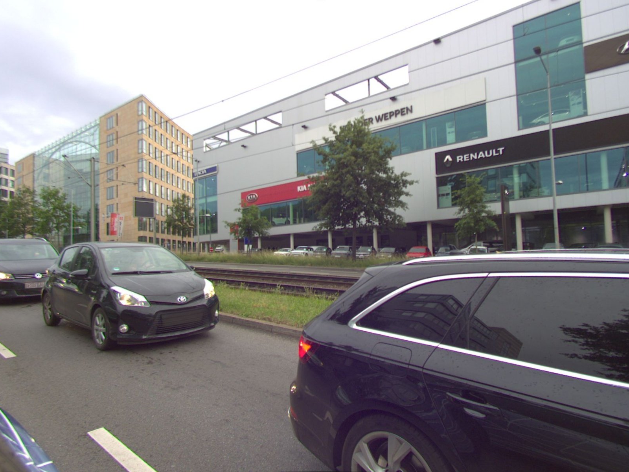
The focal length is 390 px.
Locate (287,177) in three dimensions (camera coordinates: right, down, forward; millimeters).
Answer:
(-3353, -6998, 48870)

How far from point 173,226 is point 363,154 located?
2460 centimetres

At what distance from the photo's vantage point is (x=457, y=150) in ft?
115

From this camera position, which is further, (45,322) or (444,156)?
(444,156)

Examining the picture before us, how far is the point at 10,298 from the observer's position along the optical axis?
9.48 metres

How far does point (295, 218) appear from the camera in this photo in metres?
60.6

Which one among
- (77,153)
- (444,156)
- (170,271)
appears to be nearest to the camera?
(170,271)

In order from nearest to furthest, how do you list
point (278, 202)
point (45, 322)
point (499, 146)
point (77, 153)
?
1. point (45, 322)
2. point (77, 153)
3. point (499, 146)
4. point (278, 202)

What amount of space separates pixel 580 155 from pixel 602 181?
2448mm

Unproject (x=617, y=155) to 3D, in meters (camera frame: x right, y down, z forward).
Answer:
(21.59, -5.61, 27.46)

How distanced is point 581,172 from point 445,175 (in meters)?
10.5

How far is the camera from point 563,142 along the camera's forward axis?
1165 inches

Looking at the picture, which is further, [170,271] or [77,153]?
[77,153]

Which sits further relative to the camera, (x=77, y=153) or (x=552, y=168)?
(x=77, y=153)

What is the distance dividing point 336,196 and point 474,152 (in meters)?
13.8

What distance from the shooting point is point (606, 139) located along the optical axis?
27.9 meters

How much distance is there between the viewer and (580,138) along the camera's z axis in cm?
2882

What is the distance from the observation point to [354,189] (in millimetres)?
27870

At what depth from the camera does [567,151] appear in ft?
96.5

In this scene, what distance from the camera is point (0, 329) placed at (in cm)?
701

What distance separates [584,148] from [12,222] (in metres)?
89.7

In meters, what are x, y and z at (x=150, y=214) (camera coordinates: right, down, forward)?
(-20.03, -2.59, 48.44)

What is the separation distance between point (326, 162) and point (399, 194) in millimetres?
5964
